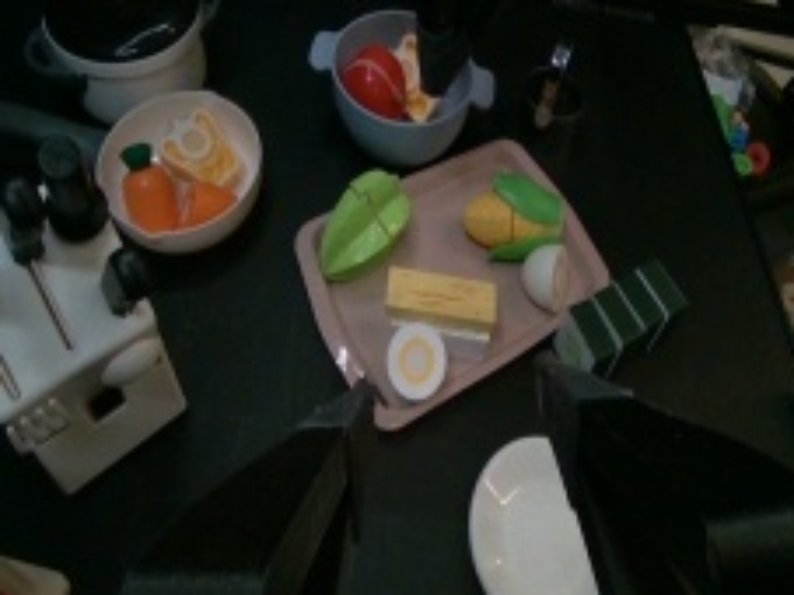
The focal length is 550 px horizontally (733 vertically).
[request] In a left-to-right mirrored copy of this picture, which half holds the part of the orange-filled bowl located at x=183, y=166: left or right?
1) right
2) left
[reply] 1)
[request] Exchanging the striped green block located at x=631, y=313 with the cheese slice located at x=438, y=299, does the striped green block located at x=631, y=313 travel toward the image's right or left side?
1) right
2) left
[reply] 2)
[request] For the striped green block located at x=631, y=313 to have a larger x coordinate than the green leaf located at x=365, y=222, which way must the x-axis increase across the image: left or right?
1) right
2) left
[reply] 1)
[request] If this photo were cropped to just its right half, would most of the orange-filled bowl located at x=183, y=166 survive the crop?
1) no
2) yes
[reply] 1)
